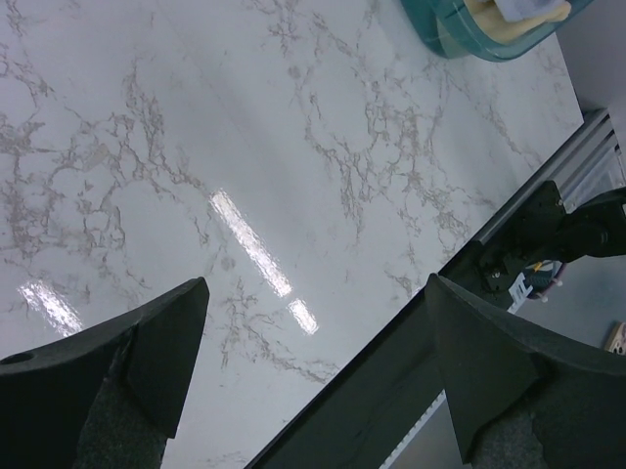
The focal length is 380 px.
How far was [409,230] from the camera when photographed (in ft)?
1.46

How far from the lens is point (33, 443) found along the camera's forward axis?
0.06 meters

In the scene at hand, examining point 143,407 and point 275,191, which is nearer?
point 143,407

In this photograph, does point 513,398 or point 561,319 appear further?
point 561,319

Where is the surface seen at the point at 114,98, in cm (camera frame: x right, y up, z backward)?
(-16.0, 10.9, -29.8)

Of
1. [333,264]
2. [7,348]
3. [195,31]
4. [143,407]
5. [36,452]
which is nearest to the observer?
[36,452]

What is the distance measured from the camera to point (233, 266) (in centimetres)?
34.8

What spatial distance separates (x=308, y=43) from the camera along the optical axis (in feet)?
1.23

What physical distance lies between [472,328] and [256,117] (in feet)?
0.98

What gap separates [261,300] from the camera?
36.2 cm

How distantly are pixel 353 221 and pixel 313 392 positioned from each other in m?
0.18

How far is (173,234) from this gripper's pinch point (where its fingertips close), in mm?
212

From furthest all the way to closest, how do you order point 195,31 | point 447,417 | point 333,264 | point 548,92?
point 548,92, point 447,417, point 333,264, point 195,31

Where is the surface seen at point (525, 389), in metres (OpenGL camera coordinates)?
(0.042, -0.031, -0.078)

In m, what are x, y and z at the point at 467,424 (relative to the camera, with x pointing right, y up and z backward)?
(0.042, -0.054, -0.109)

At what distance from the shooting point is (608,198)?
41.5 cm

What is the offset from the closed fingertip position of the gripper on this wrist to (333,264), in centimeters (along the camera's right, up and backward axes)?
(1.7, -1.1, -24.9)

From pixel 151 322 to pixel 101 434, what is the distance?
0.093 ft

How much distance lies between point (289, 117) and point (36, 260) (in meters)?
0.24

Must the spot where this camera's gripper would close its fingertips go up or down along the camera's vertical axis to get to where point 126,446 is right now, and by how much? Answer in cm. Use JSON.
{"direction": "down", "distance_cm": 3.0}

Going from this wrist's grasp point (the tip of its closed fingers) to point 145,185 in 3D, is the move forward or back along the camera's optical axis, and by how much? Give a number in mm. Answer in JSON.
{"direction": "forward", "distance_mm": 162}

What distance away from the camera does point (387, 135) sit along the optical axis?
426 mm

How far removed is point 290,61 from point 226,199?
149 millimetres

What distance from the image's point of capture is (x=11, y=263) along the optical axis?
271 millimetres

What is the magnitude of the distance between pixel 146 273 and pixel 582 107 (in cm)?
74.0

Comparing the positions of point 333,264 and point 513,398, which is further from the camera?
point 333,264

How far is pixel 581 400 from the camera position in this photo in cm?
6.1
